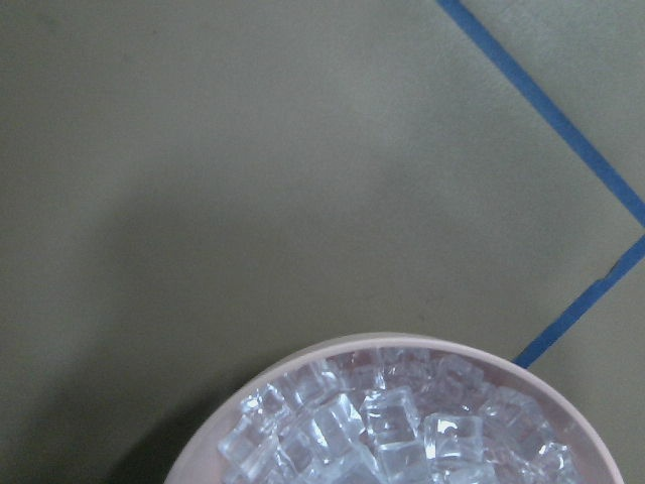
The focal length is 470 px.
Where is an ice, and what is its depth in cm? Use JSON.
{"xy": [388, 410], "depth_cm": 23.3}
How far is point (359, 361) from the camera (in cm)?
23.5
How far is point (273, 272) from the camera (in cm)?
27.6
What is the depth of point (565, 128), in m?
0.275
